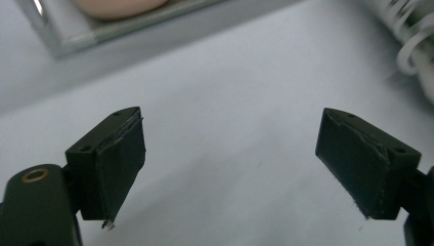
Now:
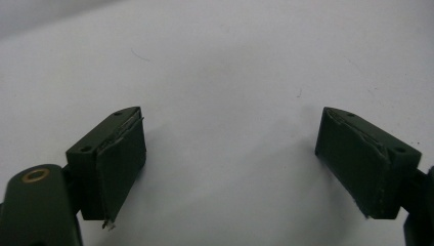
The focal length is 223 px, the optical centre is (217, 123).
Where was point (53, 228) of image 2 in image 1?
on the gripper
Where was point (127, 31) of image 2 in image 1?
[114, 105]
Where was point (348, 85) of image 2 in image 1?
[299, 152]
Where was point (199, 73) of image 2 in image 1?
[176, 144]
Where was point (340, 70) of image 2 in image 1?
[293, 138]
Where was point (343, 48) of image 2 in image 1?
[296, 118]
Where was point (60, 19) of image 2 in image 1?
[54, 95]
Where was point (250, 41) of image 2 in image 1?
[219, 113]
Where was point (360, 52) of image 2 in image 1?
[310, 121]
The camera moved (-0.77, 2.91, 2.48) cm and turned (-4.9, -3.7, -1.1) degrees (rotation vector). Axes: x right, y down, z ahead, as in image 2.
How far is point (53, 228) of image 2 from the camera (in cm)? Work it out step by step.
In image 1: it moves with the camera, so can't triangulate
Depth by eye ≈ 4.6 cm
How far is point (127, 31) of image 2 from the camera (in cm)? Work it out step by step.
In image 1: (114, 105)
Lens distortion: small
Corrected for the turn = (114, 105) rotated by (4.9, 3.7, 1.1) degrees = (131, 85)
Parallax in y = 85 - 31 = 54 px
Pixels from centre = 85 - 123 = -38 px
Depth = (focal length * move down - pixels from centre * move ahead) / parallax = (223 * 2.91 - (-38) * 2.48) / 54 = (648.93 - (-94.24)) / 54 = 743.17 / 54 = 13.8 cm
